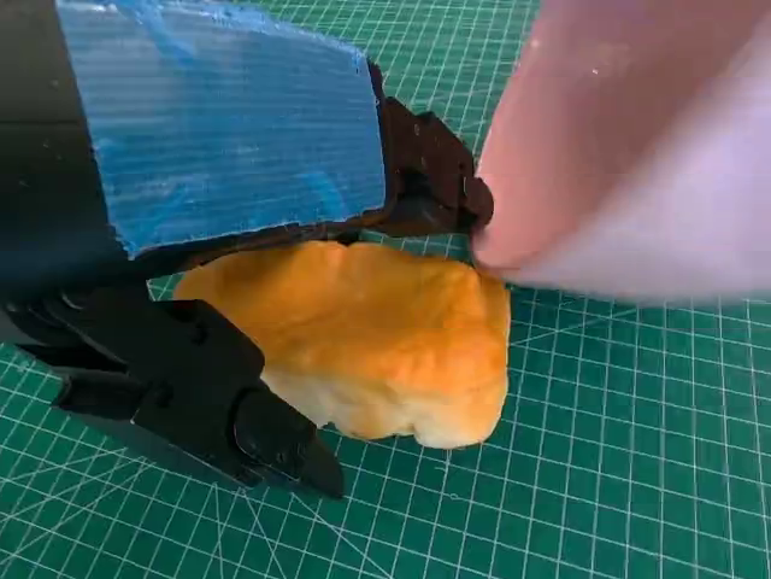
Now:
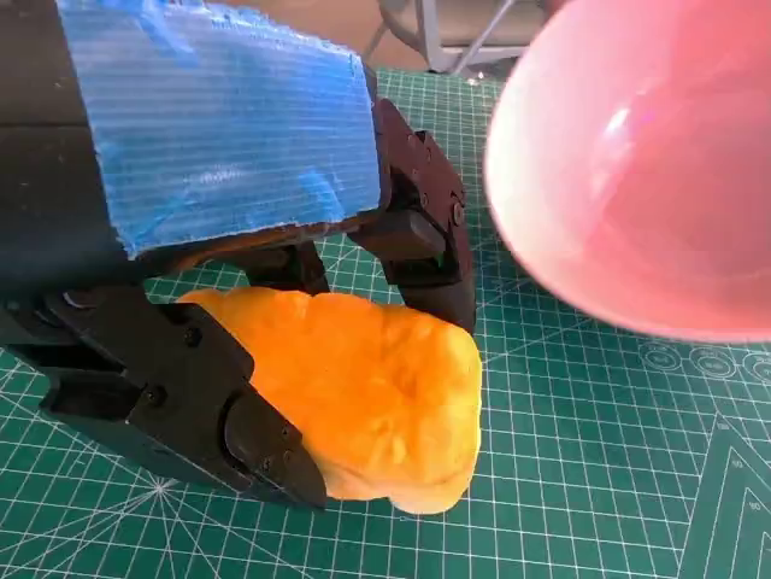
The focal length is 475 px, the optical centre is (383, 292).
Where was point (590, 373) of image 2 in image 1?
[725, 352]
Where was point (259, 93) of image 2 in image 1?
on the gripper
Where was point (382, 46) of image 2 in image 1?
out of view
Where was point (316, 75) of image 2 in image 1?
moved
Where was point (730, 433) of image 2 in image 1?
out of view
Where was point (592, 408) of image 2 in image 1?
[718, 398]
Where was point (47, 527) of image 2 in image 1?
[117, 446]
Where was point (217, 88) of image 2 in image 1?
on the gripper
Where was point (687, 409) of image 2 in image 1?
out of view
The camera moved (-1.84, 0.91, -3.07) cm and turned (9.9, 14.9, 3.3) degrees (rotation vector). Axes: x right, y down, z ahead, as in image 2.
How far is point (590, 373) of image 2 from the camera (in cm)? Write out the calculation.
In image 1: (725, 352)
Lens distortion: small
Without the rotation = (725, 352) rotated by (-9.9, -14.9, -3.3) degrees = (576, 410)
Parallax in y = 410 - 373 = 37 px
Pixels from centre = 410 - 292 = 118 px
Depth = (focal length × move down - pixels from centre × move ahead) / parallax = (475 × 0.91 - 118 × (-3.07)) / 37 = (432.25 - (-362.26)) / 37 = 794.51 / 37 = 21.5 cm
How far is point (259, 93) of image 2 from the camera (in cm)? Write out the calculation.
In image 1: it moves with the camera, so can't triangulate
Depth by eye ≈ 6.2 cm
